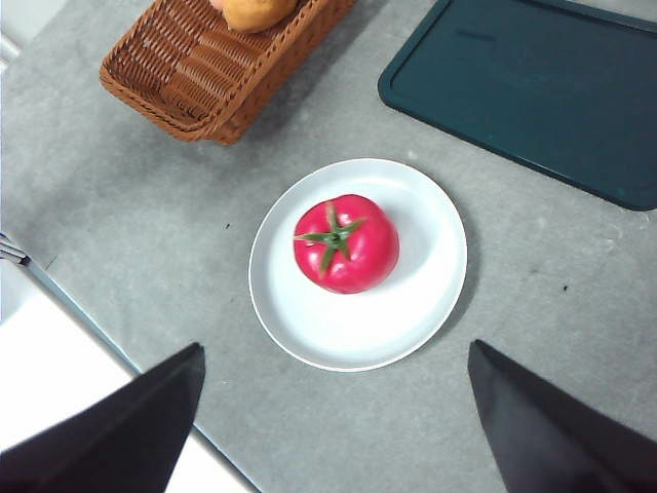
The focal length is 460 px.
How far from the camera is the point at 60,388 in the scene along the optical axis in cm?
43.8

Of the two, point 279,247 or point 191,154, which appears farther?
point 191,154

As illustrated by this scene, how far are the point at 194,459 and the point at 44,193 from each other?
366 mm

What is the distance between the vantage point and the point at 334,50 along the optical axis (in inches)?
19.35

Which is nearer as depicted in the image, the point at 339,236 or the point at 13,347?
the point at 339,236

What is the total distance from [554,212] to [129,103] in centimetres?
40.9

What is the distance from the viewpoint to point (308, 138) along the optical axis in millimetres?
461

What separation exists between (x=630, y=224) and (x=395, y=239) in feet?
0.564

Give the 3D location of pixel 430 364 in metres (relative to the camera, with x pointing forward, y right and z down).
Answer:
(0.349, 0.071, 0.090)

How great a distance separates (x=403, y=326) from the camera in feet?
1.189

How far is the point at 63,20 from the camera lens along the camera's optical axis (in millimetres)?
670

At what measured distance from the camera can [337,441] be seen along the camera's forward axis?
349 millimetres

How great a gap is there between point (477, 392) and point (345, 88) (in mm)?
405

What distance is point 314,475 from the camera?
1.133 feet

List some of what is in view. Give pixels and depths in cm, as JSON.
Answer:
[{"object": "plate", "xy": [411, 308], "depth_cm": 36.6}, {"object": "tomato", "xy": [345, 243], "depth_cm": 34.6}]

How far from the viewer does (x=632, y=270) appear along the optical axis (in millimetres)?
332

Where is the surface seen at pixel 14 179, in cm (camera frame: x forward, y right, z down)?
(57.0, -39.5, -8.1)

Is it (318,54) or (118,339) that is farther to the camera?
(318,54)
